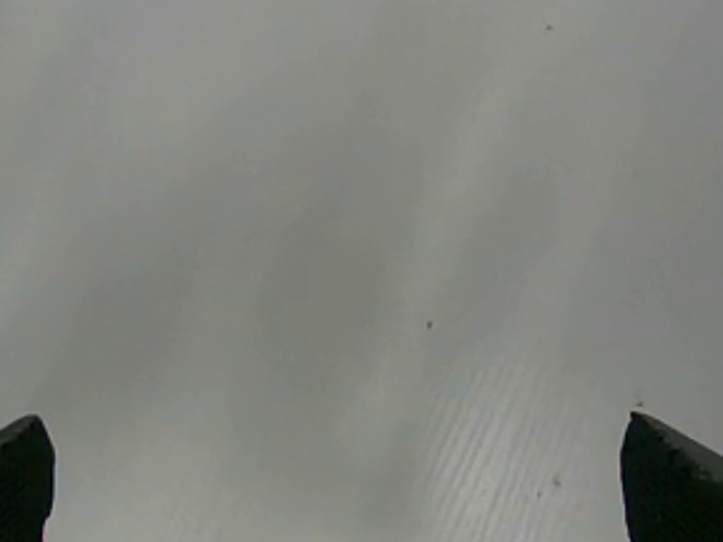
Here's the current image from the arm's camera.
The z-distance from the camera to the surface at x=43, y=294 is 50.1 cm.
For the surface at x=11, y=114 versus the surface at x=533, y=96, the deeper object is the surface at x=11, y=114.
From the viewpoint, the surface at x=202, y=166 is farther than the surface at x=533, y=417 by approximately 9.6 cm.
